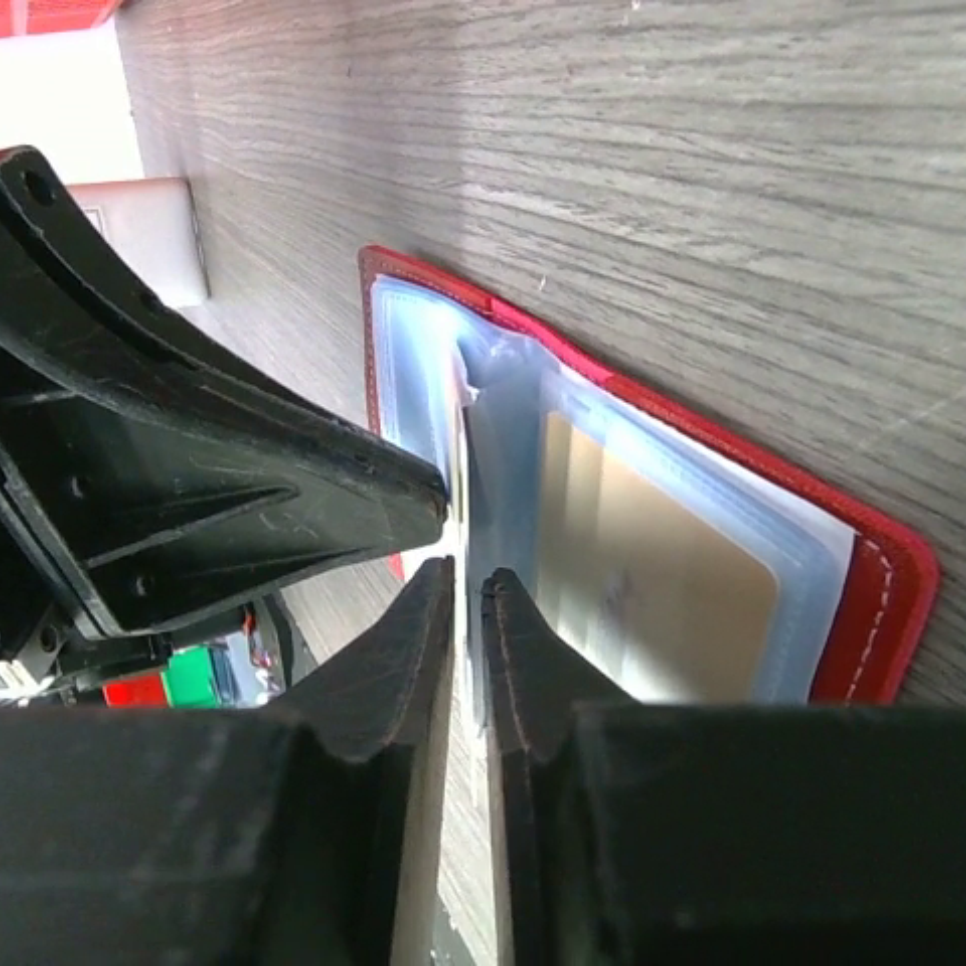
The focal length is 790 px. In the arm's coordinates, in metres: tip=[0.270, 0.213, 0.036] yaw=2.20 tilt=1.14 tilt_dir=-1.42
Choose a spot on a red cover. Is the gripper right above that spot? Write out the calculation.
Red cover: at (890, 588)
Going straight down, the gripper lands at: (559, 552)
Error right in the picture: about 0.068 m
Error up in the picture: about 0.030 m (measured parallel to the ground, though from here the point appears below the landing spot)
Picture right, in the arm's axes = (cos(yaw), sin(yaw)) = (cos(2.20), sin(2.20)) = (-0.589, 0.808)
Picture up, in the arm's axes = (-sin(yaw), cos(yaw)) = (-0.808, -0.589)
Move = error right * picture right + error up * picture up = 0.068 * (-0.589, 0.808) + 0.030 * (-0.808, -0.589) = (-0.064, 0.037) m
Target = tip + move = (0.270, 0.213) + (-0.064, 0.037) = (0.206, 0.250) m
Length of the move = sqrt((-0.064)^2 + 0.037^2) = 0.074 m
Lined up (within 0.02 m)? 0.074 >= 0.02, so no
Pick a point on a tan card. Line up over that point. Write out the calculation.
Tan card: at (645, 588)
Going straight down, the gripper lands at: (559, 552)
Error right in the picture: about 0.026 m
Error up in the picture: about 0.006 m (measured parallel to the ground, though from here the point appears below the landing spot)
Picture right, in the arm's axes = (cos(yaw), sin(yaw)) = (cos(2.20), sin(2.20)) = (-0.589, 0.808)
Picture up, in the arm's axes = (-sin(yaw), cos(yaw)) = (-0.808, -0.589)
Move = error right * picture right + error up * picture up = 0.026 * (-0.589, 0.808) + 0.006 * (-0.808, -0.589) = (-0.020, 0.017) m
Target = tip + move = (0.270, 0.213) + (-0.020, 0.017) = (0.250, 0.230) m
Length of the move = sqrt((-0.020)^2 + 0.017^2) = 0.026 m
Lined up before the move (within 0.02 m)? 0.026 >= 0.02, so no
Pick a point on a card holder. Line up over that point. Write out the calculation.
Card holder: at (659, 532)
Going straight down, the gripper lands at: (559, 552)
Error right in the picture: about 0.028 m
Error up in the picture: about 0.018 m
Picture right, in the arm's axes = (cos(yaw), sin(yaw)) = (cos(2.20), sin(2.20)) = (-0.589, 0.808)
Picture up, in the arm's axes = (-sin(yaw), cos(yaw)) = (-0.808, -0.589)
Move = error right * picture right + error up * picture up = 0.028 * (-0.589, 0.808) + 0.018 * (-0.808, -0.589) = (-0.031, 0.012) m
Target = tip + move = (0.270, 0.213) + (-0.031, 0.012) = (0.239, 0.225) m
Length of the move = sqrt((-0.031)^2 + 0.012^2) = 0.033 m
Lined up before the move (within 0.02 m)? 0.033 >= 0.02, so no
